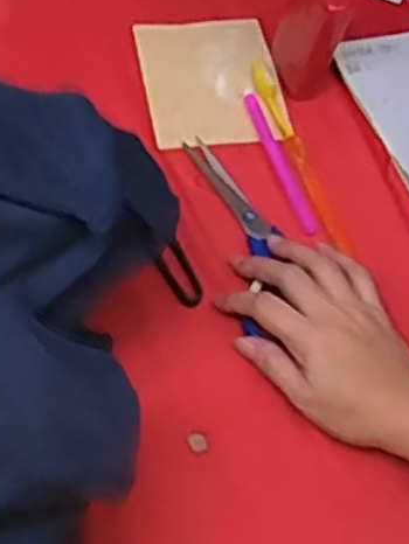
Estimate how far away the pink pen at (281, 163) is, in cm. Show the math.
Opposite edges: (245, 90), (314, 236)
Real size across the line of sight ≈ 12.0 cm
Size in pixels = √((314 - 245)² + (236 - 90)²) = 161 px
Focal length ≈ 850 px
Depth = focal length × real size / size in pixels = 850 × 12.0 / 161 = 63.4 cm
